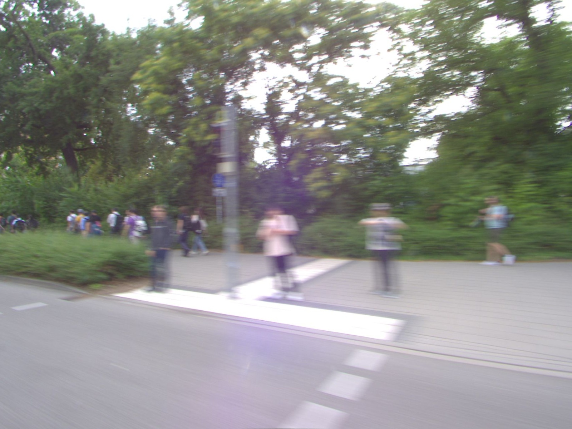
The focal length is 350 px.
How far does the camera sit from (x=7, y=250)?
964cm

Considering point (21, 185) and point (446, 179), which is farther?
point (21, 185)

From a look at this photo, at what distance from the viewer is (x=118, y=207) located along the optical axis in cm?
1716

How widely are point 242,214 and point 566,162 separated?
12.8 m

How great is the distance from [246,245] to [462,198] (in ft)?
24.6

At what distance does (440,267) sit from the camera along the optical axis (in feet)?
30.8

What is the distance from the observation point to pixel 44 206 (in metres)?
20.9

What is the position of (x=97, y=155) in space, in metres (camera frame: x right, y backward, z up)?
(-15.38, -28.63, 4.63)

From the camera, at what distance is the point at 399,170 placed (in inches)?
499

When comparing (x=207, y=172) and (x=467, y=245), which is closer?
(x=467, y=245)

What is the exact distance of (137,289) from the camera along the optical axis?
7.52 metres

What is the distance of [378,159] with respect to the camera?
498 inches

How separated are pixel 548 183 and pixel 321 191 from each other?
8.70 meters

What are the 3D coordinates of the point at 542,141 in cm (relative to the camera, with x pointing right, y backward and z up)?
(1097, -1517, 299)

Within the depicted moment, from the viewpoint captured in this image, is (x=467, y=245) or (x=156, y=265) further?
(x=467, y=245)

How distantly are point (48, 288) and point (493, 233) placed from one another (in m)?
11.1

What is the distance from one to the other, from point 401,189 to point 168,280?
8398mm

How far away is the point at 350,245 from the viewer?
11186mm

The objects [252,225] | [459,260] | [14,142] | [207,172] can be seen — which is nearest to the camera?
[459,260]

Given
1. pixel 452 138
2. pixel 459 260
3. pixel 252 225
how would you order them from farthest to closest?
pixel 452 138
pixel 252 225
pixel 459 260

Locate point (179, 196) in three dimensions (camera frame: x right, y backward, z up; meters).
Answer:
(-5.22, -17.19, 0.85)

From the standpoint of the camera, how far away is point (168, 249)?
7165 millimetres

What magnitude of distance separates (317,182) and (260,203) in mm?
4639
